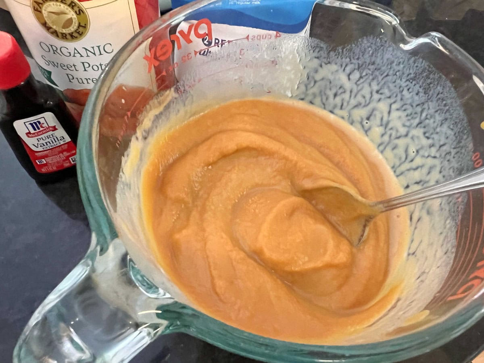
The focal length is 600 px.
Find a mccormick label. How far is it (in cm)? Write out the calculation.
Pixel: (46, 142)
Edge pixels: (26, 118), (66, 167)
Size in pixels = √((66 - 26)² + (167 - 118)²) = 63 px
Actual size ≈ 4.3 cm
Distance from the camera = focal length × actual size / size in pixels = 600 × 4.3 / 63 = 41.0 cm
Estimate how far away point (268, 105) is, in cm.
45.2
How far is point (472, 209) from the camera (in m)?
0.380
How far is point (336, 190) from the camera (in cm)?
40.3
